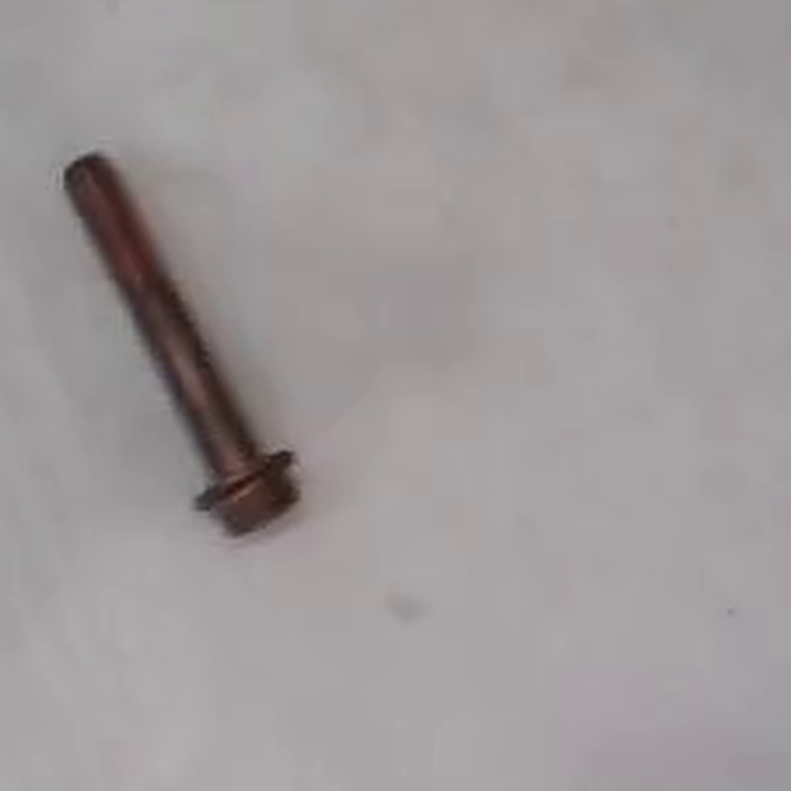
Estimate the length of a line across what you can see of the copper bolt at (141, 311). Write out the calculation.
Real size ≈ 7.0 cm
Endpoints: (64, 184), (268, 519)
Size in the image = √((268 − 64)² + (519 − 184)²) = 392 px
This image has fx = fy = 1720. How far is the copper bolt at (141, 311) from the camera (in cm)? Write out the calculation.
Distance from the camera = focal length × real size / size in the image = 1720 × 7.0 / 392 = 30.7 cm
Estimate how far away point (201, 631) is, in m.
0.304
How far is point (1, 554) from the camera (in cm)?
29.8
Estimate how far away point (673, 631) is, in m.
0.326
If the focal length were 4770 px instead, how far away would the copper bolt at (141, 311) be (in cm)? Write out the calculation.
Distance from the camera = focal length × real size / size in the image = 4770 × 7.0 / 392 = 85.2 cm
